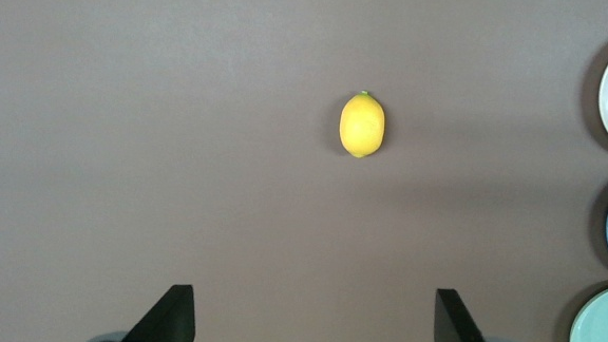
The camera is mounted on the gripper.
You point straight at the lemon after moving four centimetres right and eight centimetres up.
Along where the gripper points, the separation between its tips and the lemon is forty centimetres.
